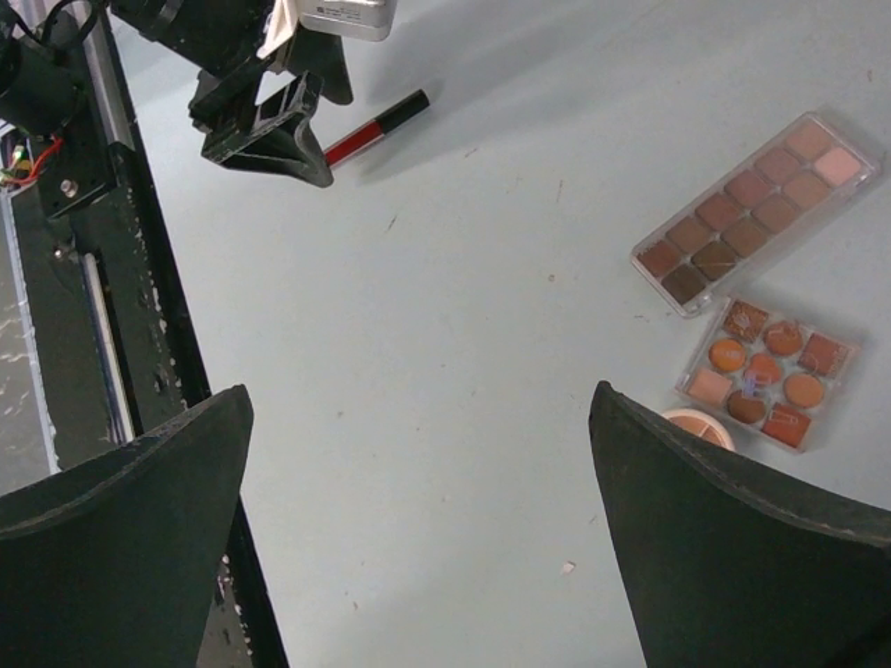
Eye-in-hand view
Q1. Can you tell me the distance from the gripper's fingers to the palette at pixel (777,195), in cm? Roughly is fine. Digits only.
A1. 29

